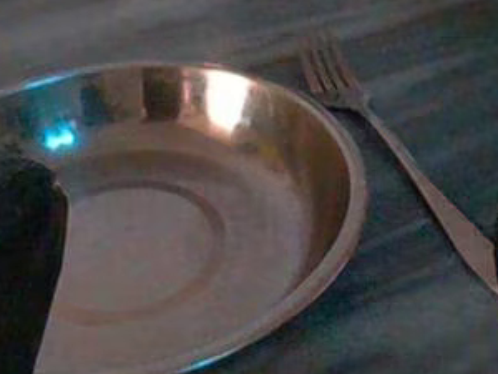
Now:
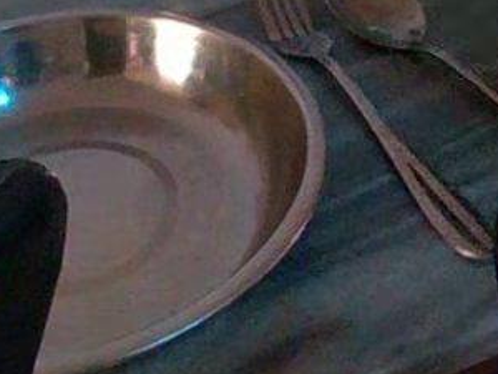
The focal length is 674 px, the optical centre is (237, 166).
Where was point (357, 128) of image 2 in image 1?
[396, 177]
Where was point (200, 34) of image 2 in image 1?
[247, 84]
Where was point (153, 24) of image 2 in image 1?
[204, 74]
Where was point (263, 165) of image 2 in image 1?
[306, 206]
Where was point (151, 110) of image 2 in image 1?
[202, 154]
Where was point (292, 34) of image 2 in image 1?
[333, 86]
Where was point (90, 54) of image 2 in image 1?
[147, 101]
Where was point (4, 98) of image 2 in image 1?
[68, 138]
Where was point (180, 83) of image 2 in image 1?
[229, 130]
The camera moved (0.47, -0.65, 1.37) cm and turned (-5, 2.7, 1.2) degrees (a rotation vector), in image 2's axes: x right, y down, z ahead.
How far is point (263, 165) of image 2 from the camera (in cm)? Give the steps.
Same point in image 1: (306, 206)
Lens distortion: small
With the camera's turn undone = (306, 206) rotated by (5, -2.7, -1.2) degrees = (274, 146)
Shift in y = 146 - 165 = -19 px
Pixels from centre = 146 - 166 = -20 px
Depth = (focal length · move down - pixels from centre · move ahead) / shift = (674 · (-0.65) - (-20) · 1.37) / (-19) = (-438.1 - (-27.4)) / (-19) = -410.7 / (-19) = 21.6 cm
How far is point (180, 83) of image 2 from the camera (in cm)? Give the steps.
Same point in image 1: (229, 130)
Lens distortion: small
With the camera's turn undone = (229, 130) rotated by (5, -2.7, -1.2) degrees = (196, 71)
Shift in x = 196 - 180 = 16 px
Pixels from centre = 196 - 237 = -41 px
Depth = (focal length · move right - pixels from centre · move ahead) / shift = (674 · 0.47 - (-41) · 1.37) / 16 = (316.78 - (-56.17)) / 16 = 372.95 / 16 = 23.3 cm
